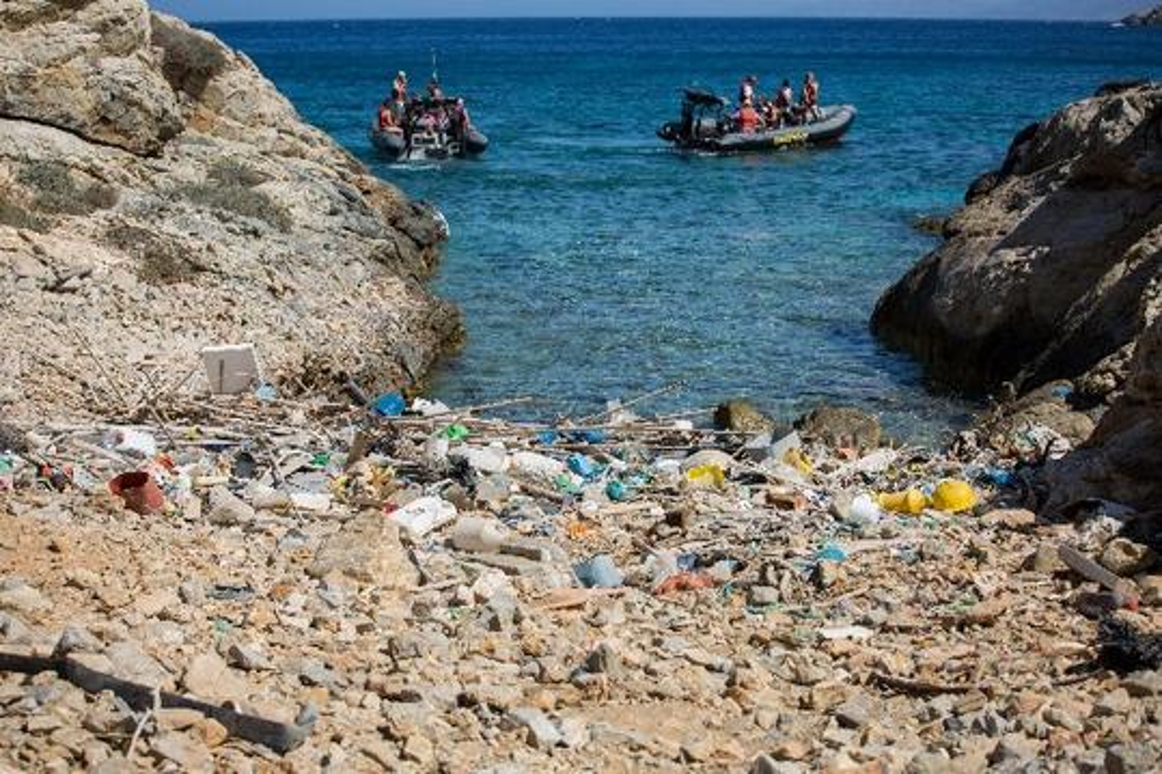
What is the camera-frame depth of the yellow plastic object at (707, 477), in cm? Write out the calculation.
Edges: (684, 473), (725, 477)
Actual size across the line of sight: about 27.6 cm
Size in pixels = sqrt((725 - 684)^2 + (477 - 473)^2) = 41 px
Focal length: about 1560 px
Distance from the camera = focal length * actual size / size in pixels = 1560 * 27.6 / 41 = 1050.1 cm
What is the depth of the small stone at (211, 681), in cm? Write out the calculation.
Edges: (181, 682), (247, 682)
Actual size across the line of sight: about 26.2 cm
Size in pixels = 247 - 181 = 66 px
Distance from the camera = focal length * actual size / size in pixels = 1560 * 26.2 / 66 = 619.3 cm
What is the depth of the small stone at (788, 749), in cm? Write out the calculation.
Edges: (772, 751), (810, 751)
Actual size across the line of sight: about 15.5 cm
Size in pixels = 810 - 772 = 38 px
Distance from the camera = focal length * actual size / size in pixels = 1560 * 15.5 / 38 = 636.3 cm
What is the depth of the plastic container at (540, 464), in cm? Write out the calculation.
Edges: (510, 456), (562, 472)
Actual size across the line of sight: about 37.0 cm
Size in pixels = sqrt((562 - 510)^2 + (472 - 456)^2) = 54 px
Distance from the camera = focal length * actual size / size in pixels = 1560 * 37.0 / 54 = 1068.9 cm
